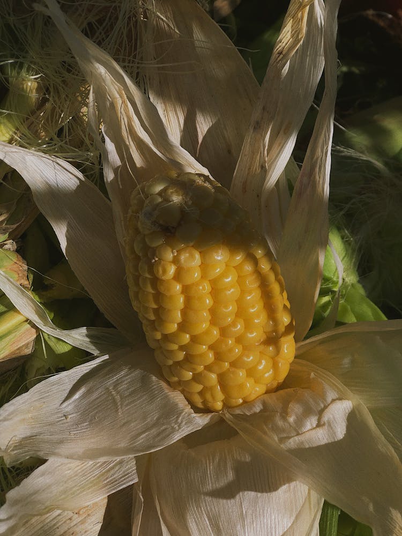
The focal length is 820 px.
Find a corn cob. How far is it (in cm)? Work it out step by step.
Position in the image: (207, 292)
Endpoints: (162, 177), (247, 400)
Apparent span = √((247 − 162)² + (400 − 177)²) = 239 px
Actual span ≈ 8.8 cm
Depth = focal length × actual span / apparent span = 820 × 8.8 / 239 = 30.2 cm
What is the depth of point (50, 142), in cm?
35.5
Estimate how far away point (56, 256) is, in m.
0.377
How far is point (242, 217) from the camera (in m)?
0.302
